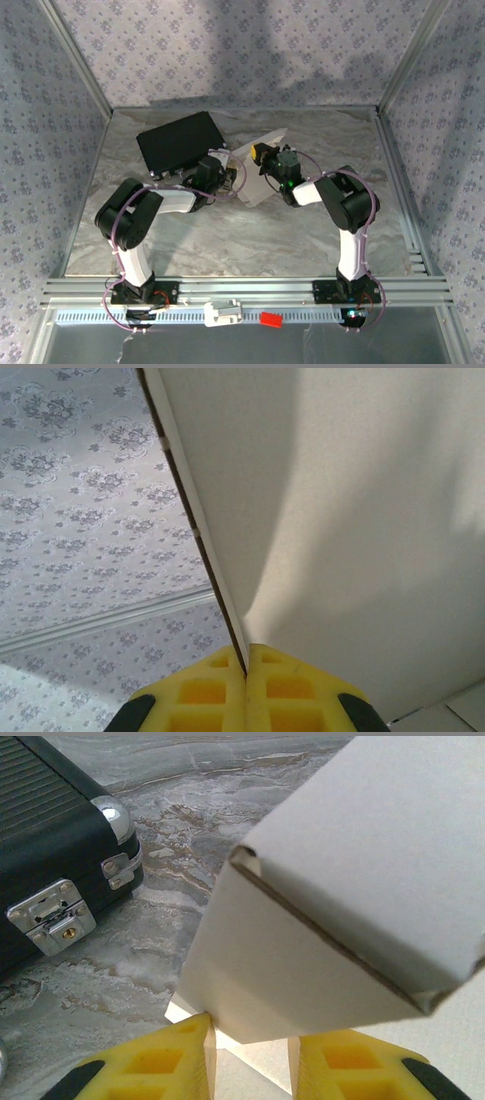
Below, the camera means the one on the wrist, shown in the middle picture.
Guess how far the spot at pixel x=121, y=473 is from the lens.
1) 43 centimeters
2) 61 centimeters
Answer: 1
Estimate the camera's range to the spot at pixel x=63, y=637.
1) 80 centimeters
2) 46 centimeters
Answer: 1
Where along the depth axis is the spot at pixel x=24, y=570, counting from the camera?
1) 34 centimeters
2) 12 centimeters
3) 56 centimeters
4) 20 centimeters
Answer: 3
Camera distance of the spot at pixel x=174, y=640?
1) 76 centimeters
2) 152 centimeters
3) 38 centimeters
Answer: 1
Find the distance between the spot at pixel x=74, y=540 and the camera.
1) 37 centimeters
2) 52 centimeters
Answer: 2
